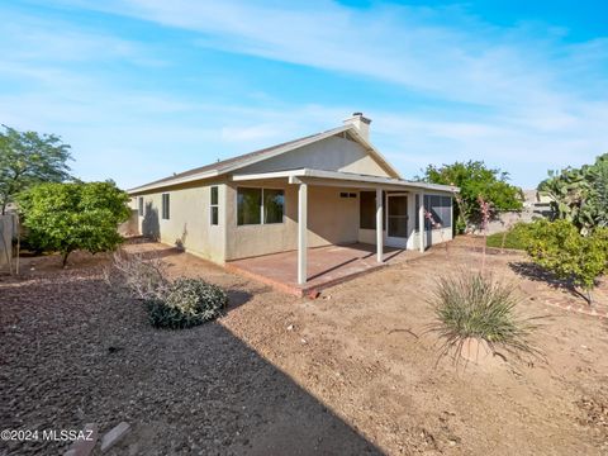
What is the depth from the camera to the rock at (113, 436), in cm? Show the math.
Opposite edges: (100, 449), (129, 424)
Real size across the view ≈ 32.4 cm
Size in pixels = √((129 - 100)² + (449 - 424)²) = 38 px
Focal length ≈ 290 px
Depth = focal length · real size / size in pixels = 290 · 32.4 / 38 = 247.3 cm
